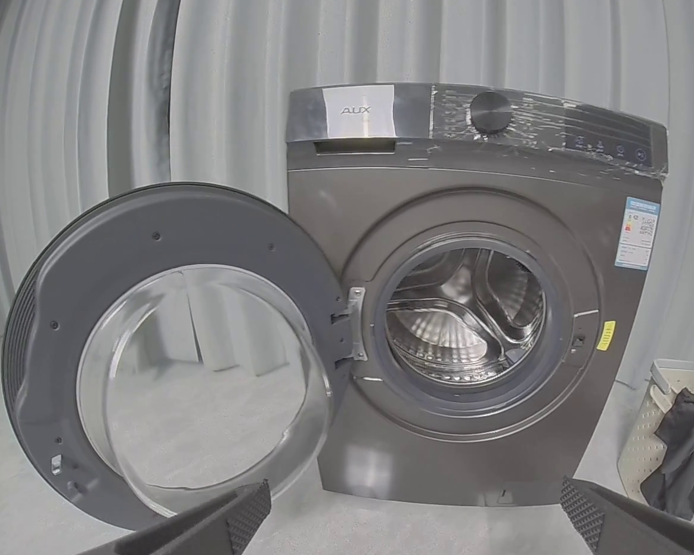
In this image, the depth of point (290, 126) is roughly 45.1 centimeters.
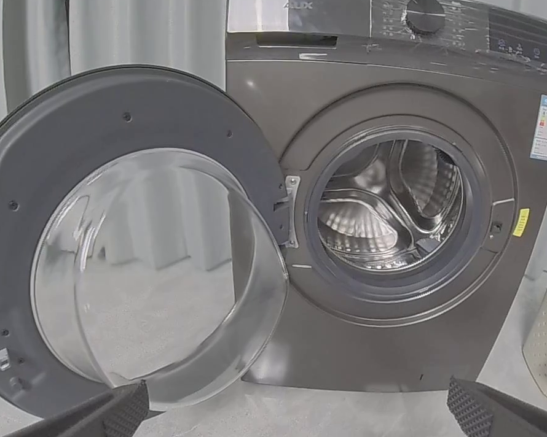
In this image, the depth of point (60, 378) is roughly 28.2 centimeters.
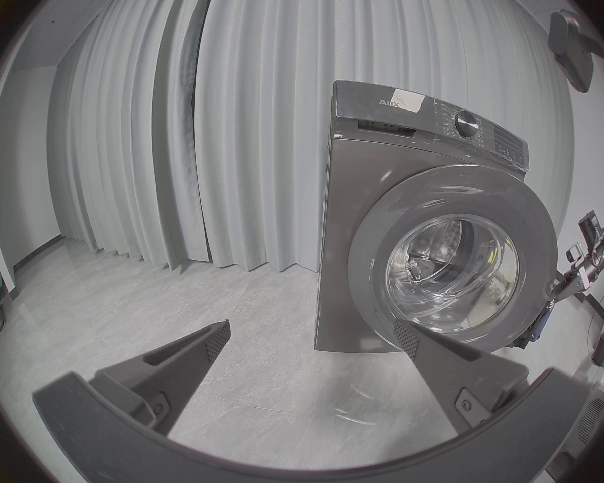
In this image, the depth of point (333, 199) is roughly 36.3 centimeters.
